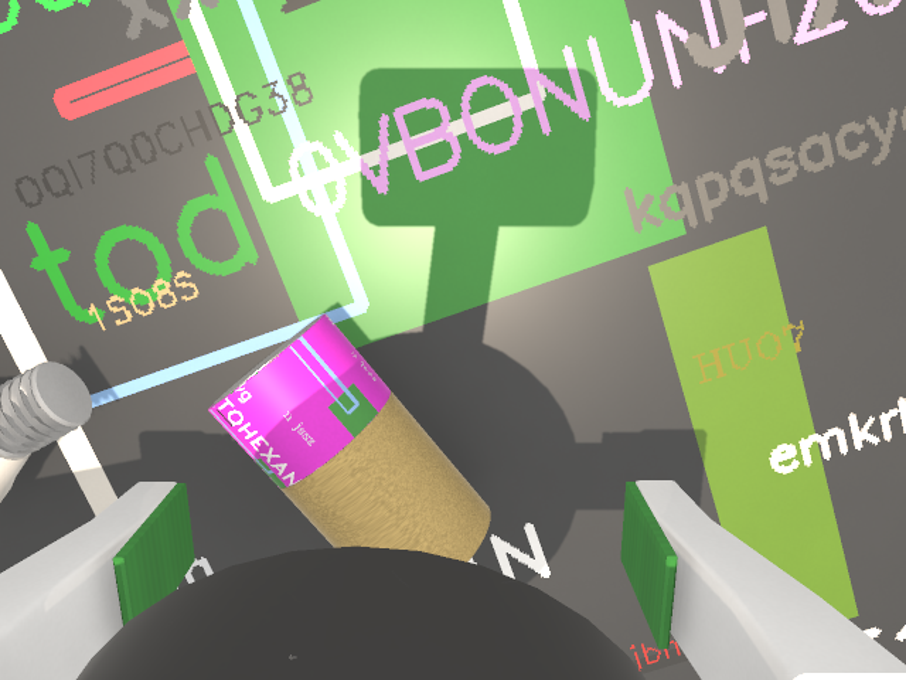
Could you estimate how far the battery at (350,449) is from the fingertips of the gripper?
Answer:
21 mm
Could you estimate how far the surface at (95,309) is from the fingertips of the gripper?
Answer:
92 mm
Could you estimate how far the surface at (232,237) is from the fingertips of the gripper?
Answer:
78 mm
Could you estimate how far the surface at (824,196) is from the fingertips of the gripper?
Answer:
123 mm
